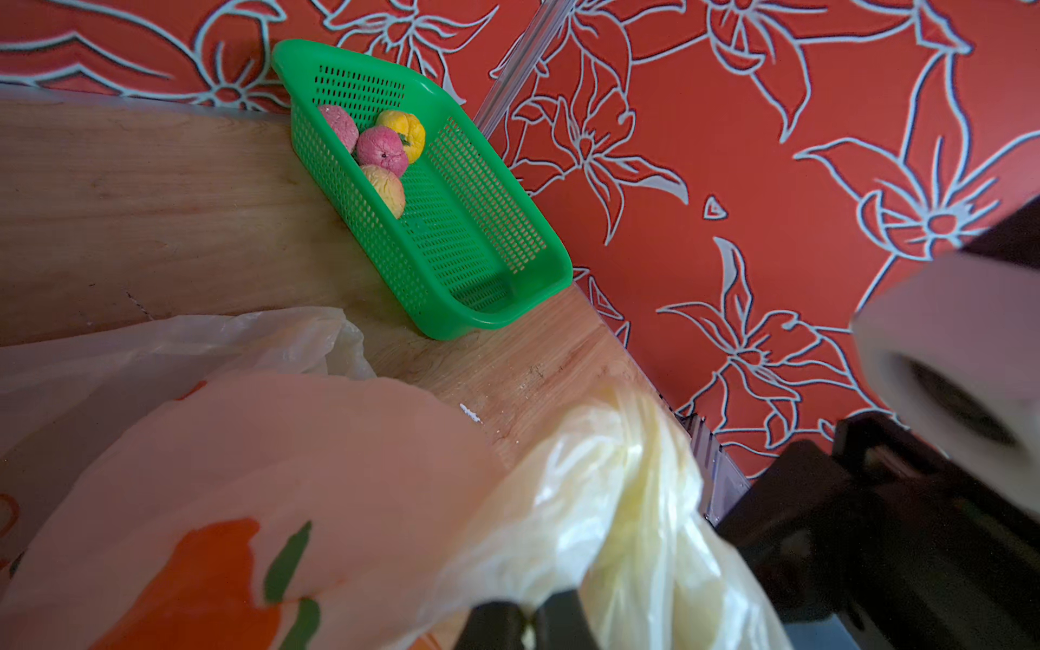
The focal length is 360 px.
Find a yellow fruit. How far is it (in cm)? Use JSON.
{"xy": [398, 120], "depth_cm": 51.1}
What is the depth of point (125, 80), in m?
0.354
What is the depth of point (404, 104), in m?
0.544
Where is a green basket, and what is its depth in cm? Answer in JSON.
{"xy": [471, 258], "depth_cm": 54.4}
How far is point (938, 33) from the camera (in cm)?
44.7
